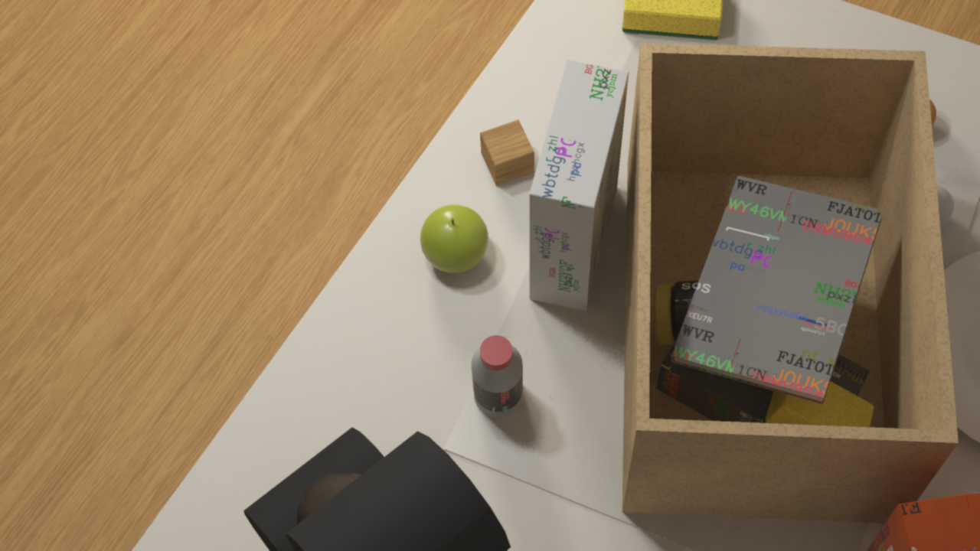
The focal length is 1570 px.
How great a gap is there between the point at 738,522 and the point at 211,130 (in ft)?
4.266

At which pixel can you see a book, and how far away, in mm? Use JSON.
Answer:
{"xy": [778, 288], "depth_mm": 1406}

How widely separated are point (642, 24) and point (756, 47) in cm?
27.5

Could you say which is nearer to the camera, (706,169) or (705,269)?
(705,269)

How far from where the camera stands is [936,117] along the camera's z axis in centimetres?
166.0

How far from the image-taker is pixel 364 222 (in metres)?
2.404

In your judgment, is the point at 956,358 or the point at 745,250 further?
the point at 956,358

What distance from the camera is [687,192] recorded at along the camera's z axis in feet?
5.328

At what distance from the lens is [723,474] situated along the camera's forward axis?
136.7cm

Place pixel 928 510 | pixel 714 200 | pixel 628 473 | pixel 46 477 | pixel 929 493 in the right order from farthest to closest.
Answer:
pixel 46 477, pixel 714 200, pixel 929 493, pixel 628 473, pixel 928 510

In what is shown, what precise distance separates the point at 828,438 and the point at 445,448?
39.6cm

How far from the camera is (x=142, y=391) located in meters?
2.290

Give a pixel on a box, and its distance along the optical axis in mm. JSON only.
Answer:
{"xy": [576, 184], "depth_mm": 1386}

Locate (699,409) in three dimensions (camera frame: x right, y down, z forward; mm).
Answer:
(201, 129, 1509)

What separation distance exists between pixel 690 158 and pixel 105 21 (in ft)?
4.319

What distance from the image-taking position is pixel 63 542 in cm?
219.2

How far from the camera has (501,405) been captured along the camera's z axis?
149.6 centimetres

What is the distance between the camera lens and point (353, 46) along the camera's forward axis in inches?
100.29

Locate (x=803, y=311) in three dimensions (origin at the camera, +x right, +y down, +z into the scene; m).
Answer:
(0.278, 0.032, 1.391)
